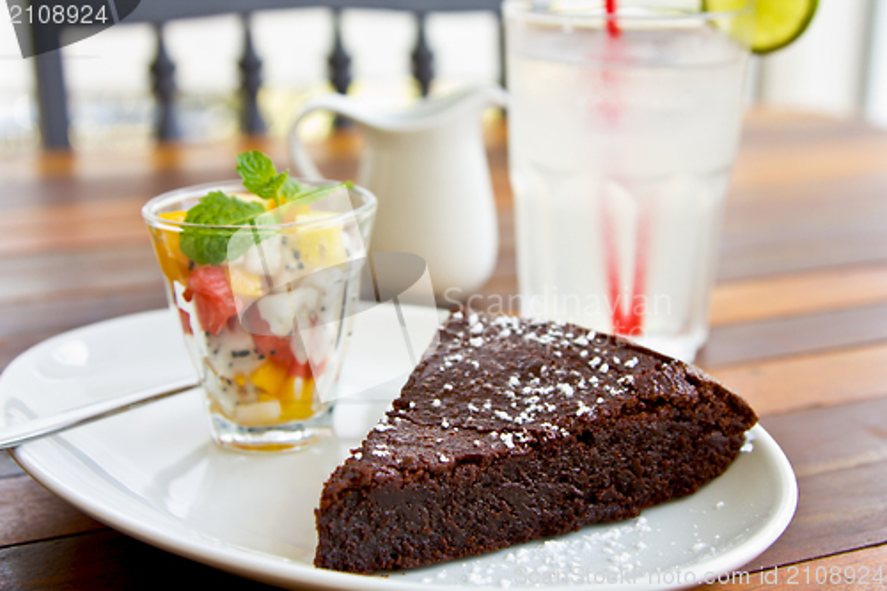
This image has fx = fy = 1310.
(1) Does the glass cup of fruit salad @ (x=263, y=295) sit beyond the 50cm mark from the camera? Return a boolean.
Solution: false
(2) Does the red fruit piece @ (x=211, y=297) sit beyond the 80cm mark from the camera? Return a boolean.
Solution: false
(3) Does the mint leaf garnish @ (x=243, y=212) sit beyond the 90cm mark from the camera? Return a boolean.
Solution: false
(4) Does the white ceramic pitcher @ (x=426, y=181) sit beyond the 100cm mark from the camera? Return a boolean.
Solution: false
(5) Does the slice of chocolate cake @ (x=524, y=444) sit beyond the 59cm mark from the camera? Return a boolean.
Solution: false
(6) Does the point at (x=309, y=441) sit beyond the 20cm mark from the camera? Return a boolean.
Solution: true
